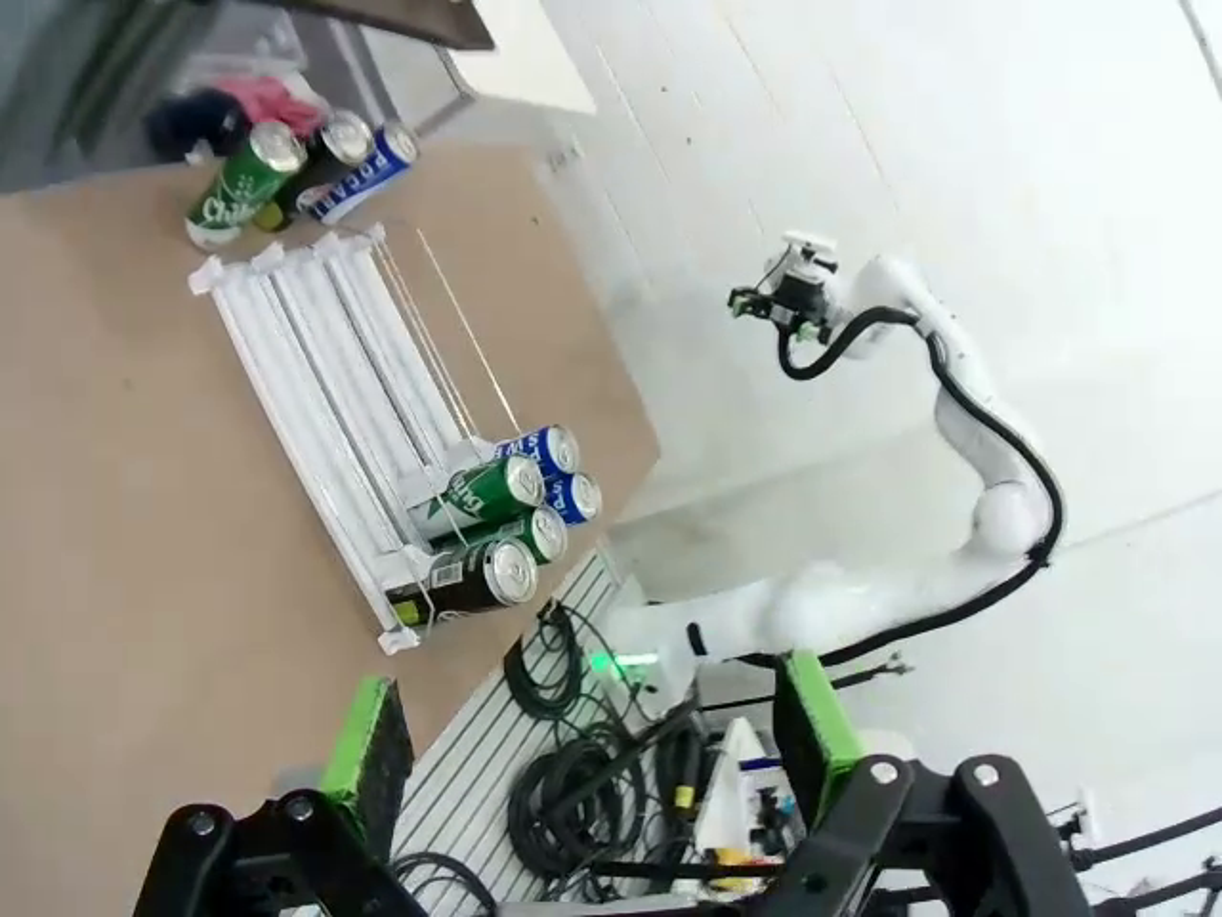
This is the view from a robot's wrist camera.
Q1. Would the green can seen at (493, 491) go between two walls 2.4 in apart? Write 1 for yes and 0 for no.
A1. 1

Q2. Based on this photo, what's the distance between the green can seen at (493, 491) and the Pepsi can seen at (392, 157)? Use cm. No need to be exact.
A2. Roughly 33 cm.

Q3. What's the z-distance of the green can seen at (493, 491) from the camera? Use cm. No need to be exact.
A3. Its depth is about 59 cm.

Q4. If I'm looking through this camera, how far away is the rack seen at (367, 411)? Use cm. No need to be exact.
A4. Its depth is about 64 cm.

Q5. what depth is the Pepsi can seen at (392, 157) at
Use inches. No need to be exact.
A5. About 23 in.

